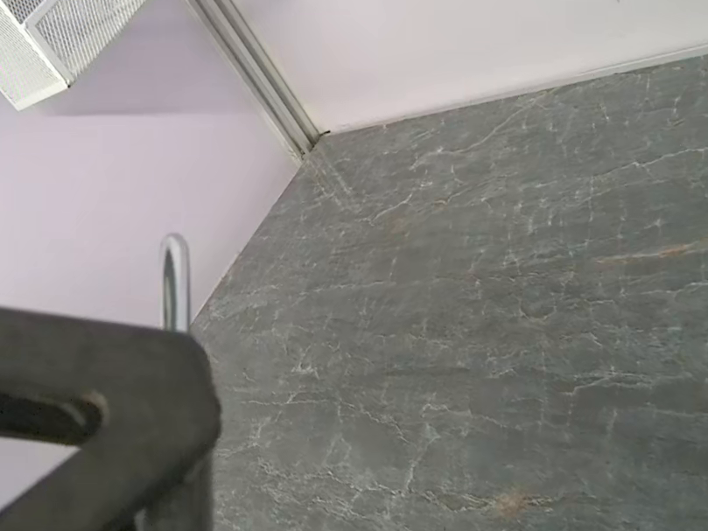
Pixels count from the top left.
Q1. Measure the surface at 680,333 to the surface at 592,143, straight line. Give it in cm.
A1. That's roughly 18.8 cm.

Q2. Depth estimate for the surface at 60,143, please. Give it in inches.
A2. Estimated at 24.2 in.

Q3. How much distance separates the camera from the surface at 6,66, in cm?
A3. Around 49.3 cm.

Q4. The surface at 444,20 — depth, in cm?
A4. Depth: 65.0 cm.

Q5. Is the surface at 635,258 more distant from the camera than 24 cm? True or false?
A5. True

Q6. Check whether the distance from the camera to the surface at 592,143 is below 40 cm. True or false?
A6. False

